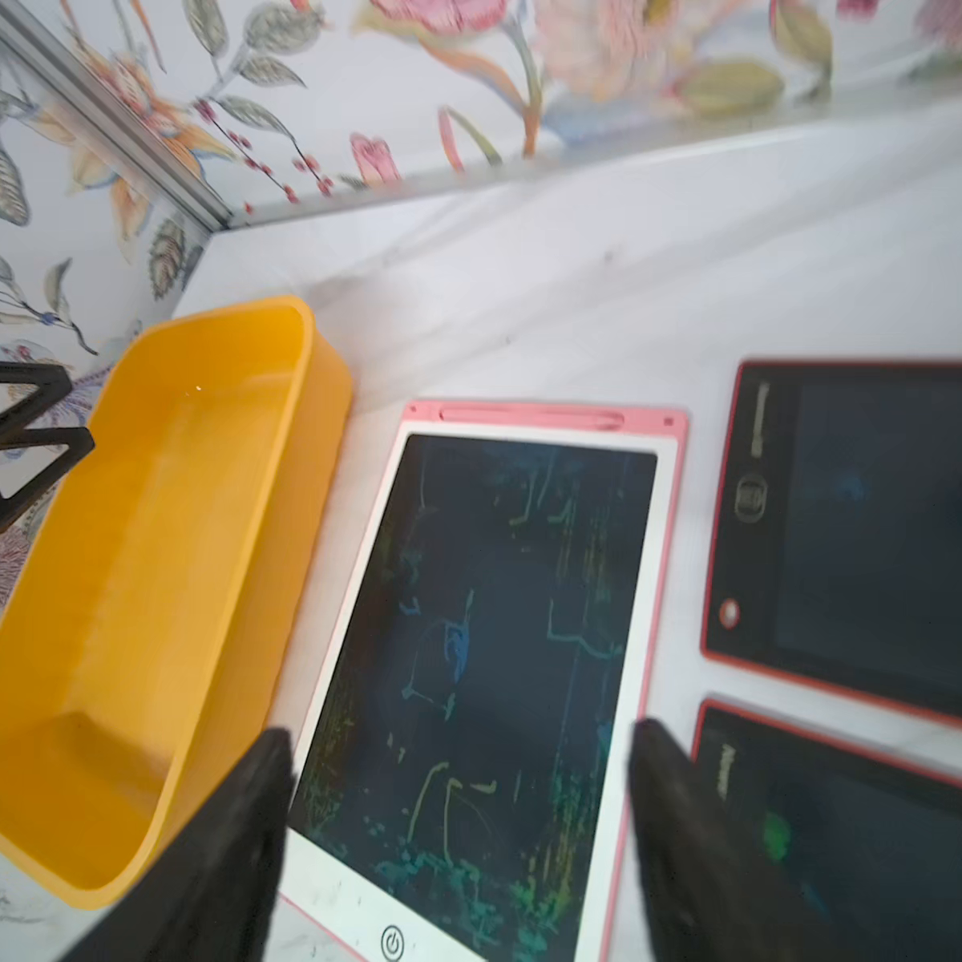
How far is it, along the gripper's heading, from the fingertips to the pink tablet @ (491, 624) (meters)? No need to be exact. Roughly 0.16 m
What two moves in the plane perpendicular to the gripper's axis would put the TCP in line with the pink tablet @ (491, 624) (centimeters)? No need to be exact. Right: 2 cm and down: 11 cm
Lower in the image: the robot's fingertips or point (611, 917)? Point (611, 917)
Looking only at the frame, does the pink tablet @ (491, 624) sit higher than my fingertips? Yes
